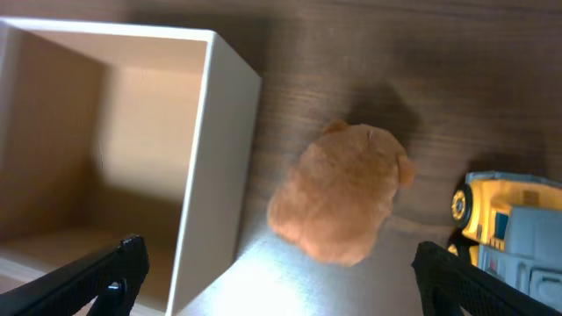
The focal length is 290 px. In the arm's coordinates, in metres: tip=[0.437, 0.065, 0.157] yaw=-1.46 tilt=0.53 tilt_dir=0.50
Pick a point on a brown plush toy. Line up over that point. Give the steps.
Brown plush toy: pixel (338, 202)
Where the gripper would land: (308, 219)
Gap right in the image ≈ 0.019 m
Gap up in the image ≈ 0.013 m
Image right, in the arm's axes = (cos(yaw), sin(yaw)) = (cos(-1.46), sin(-1.46)) = (0.111, -0.994)
Image up, in the arm's axes = (-sin(yaw), cos(yaw)) = (0.994, 0.111)
Move = gap right × image right + gap up × image up = 0.019 × (0.111, -0.994) + 0.013 × (0.994, 0.111) = (0.015, -0.017) m
New position = tip + move = (0.437, 0.065) + (0.015, -0.017) = (0.452, 0.048) m
Distance to move = √(0.015² + (-0.017)²) = 0.023 m
Lined up before the move (within 0.02 m)? 0.023 ≥ 0.02, so no
